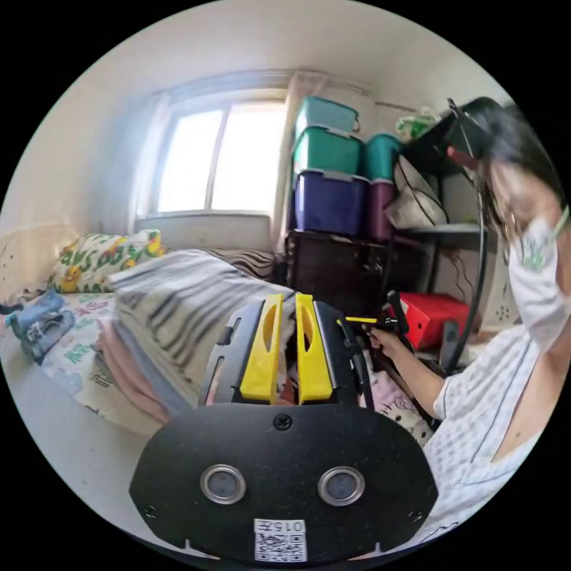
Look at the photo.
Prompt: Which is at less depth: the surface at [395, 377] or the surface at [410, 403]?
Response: surface at [410, 403]

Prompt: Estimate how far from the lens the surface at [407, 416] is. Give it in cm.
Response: 26.3

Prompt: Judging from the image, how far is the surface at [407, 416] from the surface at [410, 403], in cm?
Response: 3.6

